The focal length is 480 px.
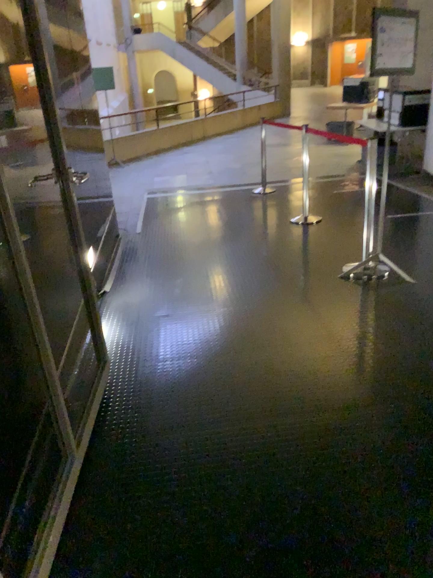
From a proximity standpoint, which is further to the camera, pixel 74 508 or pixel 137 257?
pixel 137 257

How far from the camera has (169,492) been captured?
71.6 inches

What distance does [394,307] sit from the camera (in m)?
3.09

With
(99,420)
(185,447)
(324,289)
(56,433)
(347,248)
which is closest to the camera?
(56,433)

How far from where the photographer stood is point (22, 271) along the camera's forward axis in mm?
1525

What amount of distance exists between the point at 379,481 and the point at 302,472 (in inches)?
11.2

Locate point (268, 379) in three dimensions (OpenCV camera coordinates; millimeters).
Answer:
(273, 499, 2465)

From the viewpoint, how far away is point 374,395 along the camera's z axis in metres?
2.27

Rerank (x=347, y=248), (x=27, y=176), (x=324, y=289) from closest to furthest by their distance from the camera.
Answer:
(x=27, y=176) < (x=324, y=289) < (x=347, y=248)

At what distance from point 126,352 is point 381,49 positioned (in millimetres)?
2479

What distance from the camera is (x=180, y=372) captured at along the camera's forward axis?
2576 mm

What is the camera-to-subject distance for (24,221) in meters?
1.54

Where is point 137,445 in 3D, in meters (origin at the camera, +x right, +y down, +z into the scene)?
(-0.34, 0.70, 2.06)

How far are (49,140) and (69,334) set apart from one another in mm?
803

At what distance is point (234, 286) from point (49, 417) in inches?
81.8

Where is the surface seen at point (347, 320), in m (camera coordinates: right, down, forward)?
(0.82, 0.24, 2.98)

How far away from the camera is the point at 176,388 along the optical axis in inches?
96.4

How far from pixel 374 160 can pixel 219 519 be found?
274 cm

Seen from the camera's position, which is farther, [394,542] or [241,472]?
[241,472]

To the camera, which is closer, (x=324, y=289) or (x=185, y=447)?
(x=185, y=447)

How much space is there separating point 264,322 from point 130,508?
154cm

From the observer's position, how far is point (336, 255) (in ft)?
13.0

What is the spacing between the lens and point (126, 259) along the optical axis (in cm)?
426
